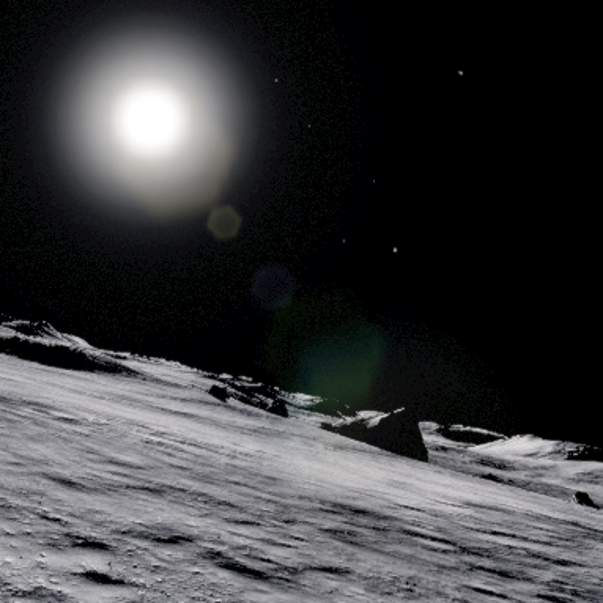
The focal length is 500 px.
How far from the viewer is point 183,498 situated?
35.9ft

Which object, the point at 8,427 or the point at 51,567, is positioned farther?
the point at 8,427

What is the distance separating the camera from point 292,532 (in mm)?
10638

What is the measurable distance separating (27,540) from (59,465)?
4674 mm

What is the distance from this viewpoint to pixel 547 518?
2769 cm

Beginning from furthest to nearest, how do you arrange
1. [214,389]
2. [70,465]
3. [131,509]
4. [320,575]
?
[214,389] > [70,465] > [131,509] > [320,575]

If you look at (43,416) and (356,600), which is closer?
(356,600)

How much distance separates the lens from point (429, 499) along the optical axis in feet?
73.5

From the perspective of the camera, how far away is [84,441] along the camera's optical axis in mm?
14224

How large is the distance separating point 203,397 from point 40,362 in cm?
1814

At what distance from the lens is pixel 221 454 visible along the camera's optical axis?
19267 millimetres

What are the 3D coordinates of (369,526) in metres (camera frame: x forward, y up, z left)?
(13.43, -5.55, -1.55)

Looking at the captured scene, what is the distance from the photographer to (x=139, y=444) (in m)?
16.3

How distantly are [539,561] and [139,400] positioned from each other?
27.0 meters

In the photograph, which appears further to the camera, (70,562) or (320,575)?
(320,575)

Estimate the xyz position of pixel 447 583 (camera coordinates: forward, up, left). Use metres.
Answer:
(10.21, -5.13, -2.57)

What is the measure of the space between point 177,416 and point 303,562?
23.2 metres

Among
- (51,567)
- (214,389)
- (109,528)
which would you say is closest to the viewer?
(51,567)

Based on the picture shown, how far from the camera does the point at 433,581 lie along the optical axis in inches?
395

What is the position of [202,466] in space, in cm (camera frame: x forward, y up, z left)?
(1543, -494, 310)

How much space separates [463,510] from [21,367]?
3248 cm

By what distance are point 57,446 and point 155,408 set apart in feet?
65.8

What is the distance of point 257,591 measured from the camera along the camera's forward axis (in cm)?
706
